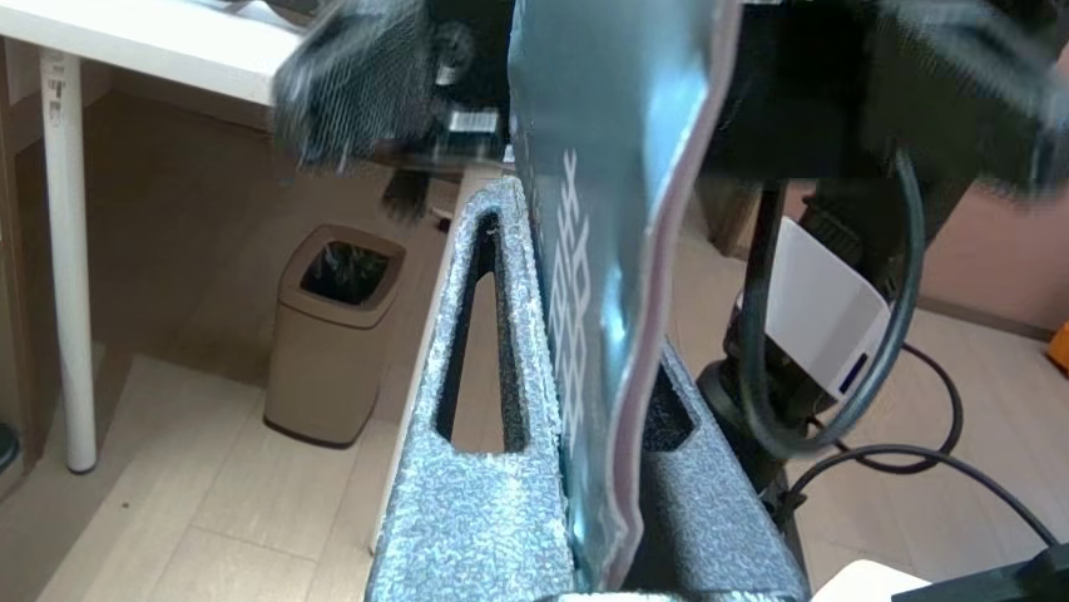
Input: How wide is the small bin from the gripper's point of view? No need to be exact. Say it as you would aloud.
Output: seven inches
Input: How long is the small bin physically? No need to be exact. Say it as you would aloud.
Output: fourteen inches
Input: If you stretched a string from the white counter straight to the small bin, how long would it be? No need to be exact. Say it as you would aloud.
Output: twenty-one inches
